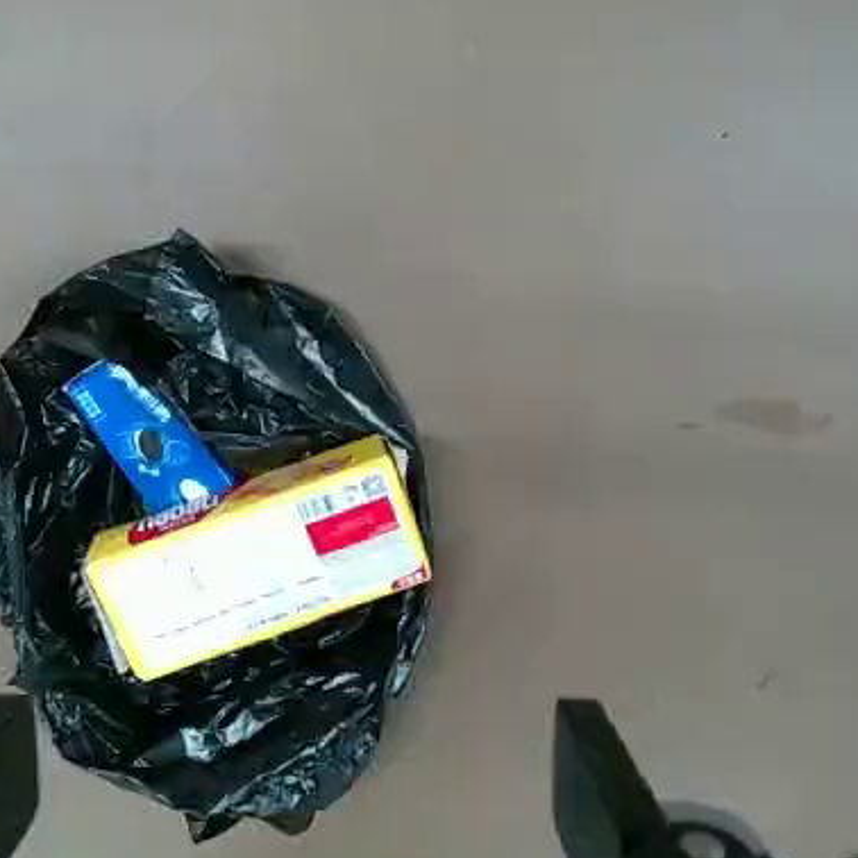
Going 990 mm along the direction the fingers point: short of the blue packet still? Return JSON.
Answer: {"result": false}
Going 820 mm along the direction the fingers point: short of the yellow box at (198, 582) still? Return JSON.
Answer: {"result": false}
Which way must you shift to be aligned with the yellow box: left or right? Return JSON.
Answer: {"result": "left"}
